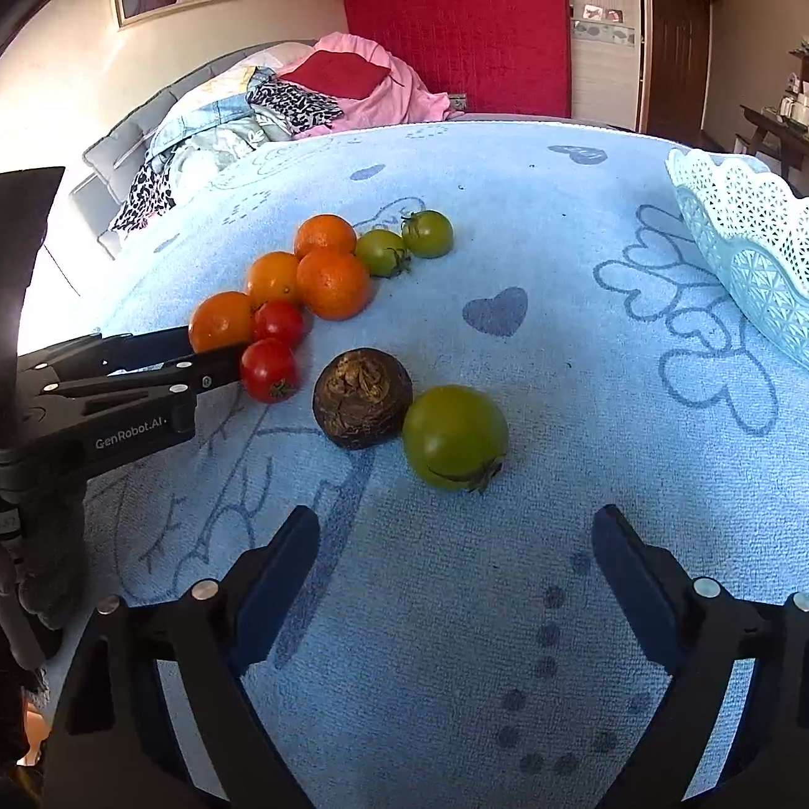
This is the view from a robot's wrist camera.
Q1. Which side edge of the image is the red tomato @ [269, 371] not nearer to than the big green tomato @ [455, 436], right or left?
A1. Right

Q2. If this shot were displayed unmirrored, unlike a selfie preview, is the red tomato @ [269, 371] on the left or right of the big green tomato @ [455, 436]?
A2. Left

